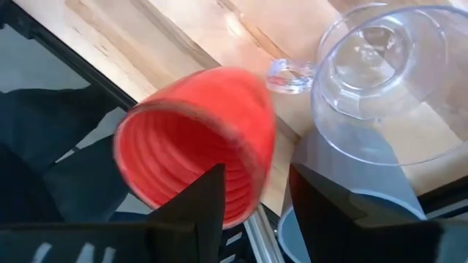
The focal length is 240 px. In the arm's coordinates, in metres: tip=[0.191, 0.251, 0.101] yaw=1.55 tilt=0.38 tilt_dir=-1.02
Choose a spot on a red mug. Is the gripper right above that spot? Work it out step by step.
Red mug: at (170, 156)
Spot straight below the gripper: (292, 89)
Error right in the picture ≈ -0.054 m
Error up in the picture ≈ -0.009 m
Picture right, in the arm's axes = (cos(yaw), sin(yaw)) = (cos(1.55), sin(1.55)) = (0.021, 1.000)
Picture up, in the arm's axes = (-sin(yaw), cos(yaw)) = (-1.000, 0.021)
Move = error right * picture right + error up * picture up = -0.054 * (0.021, 1.000) + (-0.009) * (-1.000, 0.021) = (0.008, -0.054) m
Goal = tip + move = (0.191, 0.251) + (0.008, -0.054) = (0.199, 0.197) m
Length of the move = sqrt(0.008^2 + (-0.054)^2) = 0.055 m
Lined up (within 0.02 m)? 0.055 >= 0.02, so no
